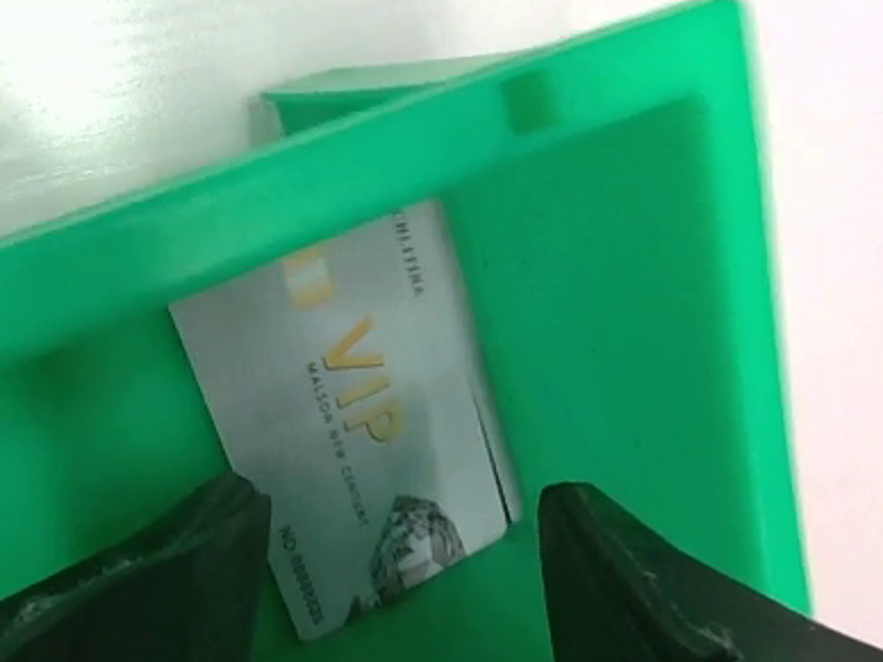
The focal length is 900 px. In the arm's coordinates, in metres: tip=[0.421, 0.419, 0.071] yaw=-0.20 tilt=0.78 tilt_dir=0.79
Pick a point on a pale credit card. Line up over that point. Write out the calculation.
Pale credit card: at (335, 356)
Going straight down, the gripper lands at: (322, 433)
Gap right in the picture ≈ 0.003 m
Gap up in the picture ≈ 0.016 m
Picture right, in the arm's axes = (cos(yaw), sin(yaw)) = (cos(-0.20), sin(-0.20)) = (0.980, -0.199)
Picture up, in the arm's axes = (-sin(yaw), cos(yaw)) = (0.199, 0.980)
Move = gap right * picture right + gap up * picture up = 0.003 * (0.980, -0.199) + 0.016 * (0.199, 0.980) = (0.006, 0.015) m
Target = tip + move = (0.421, 0.419) + (0.006, 0.015) = (0.427, 0.434) m
Length of the move = sqrt(0.006^2 + 0.015^2) = 0.016 m
Lined up to begin with (within 0.02 m)? 0.016 < 0.02, so yes
